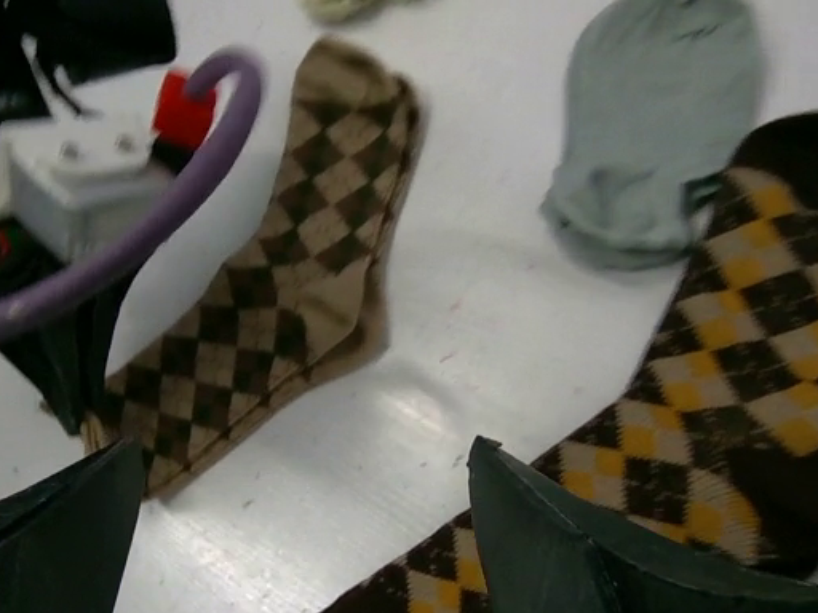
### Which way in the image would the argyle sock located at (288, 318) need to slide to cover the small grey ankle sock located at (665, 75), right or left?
right

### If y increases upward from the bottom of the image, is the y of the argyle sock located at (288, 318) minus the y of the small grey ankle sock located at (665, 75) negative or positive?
negative

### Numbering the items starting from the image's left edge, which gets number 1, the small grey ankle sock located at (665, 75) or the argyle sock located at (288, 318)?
the argyle sock

